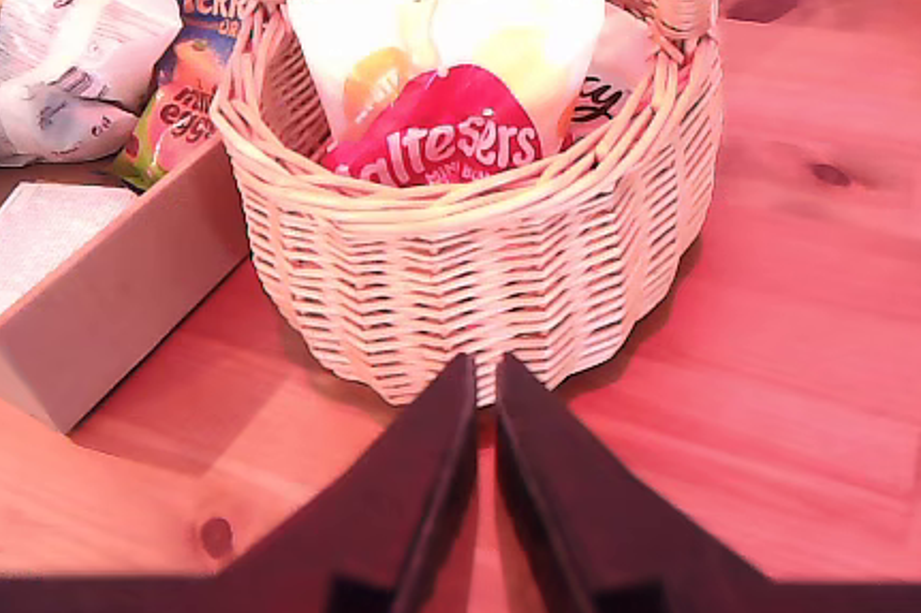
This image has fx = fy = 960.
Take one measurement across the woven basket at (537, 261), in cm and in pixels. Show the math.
Physical span ≈ 17.3 cm
Opposite edges: (244, 33), (710, 33)
Span in the image = 710 − 244 = 466 px
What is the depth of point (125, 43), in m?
0.479
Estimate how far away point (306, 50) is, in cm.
35.8
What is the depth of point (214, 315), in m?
0.423
